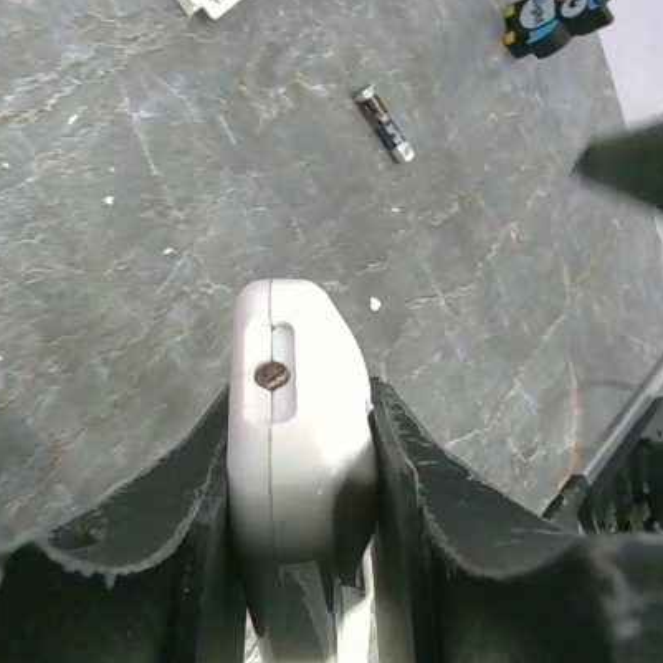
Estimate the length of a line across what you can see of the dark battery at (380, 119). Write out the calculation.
Actual span ≈ 4.1 cm
Opposite edges: (361, 89), (406, 161)
Apparent span = √((406 − 361)² + (161 − 89)²) = 85 px
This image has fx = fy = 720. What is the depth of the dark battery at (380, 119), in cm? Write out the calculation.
Depth = focal length × actual span ÷ apparent span = 720 × 4.1 ÷ 85 = 34.7 cm
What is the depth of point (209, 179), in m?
0.264
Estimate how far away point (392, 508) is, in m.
0.097
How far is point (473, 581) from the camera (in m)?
0.048
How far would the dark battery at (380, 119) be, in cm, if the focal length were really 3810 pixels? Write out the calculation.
Depth = focal length × actual span ÷ apparent span = 3810 × 4.1 ÷ 85 = 183.8 cm
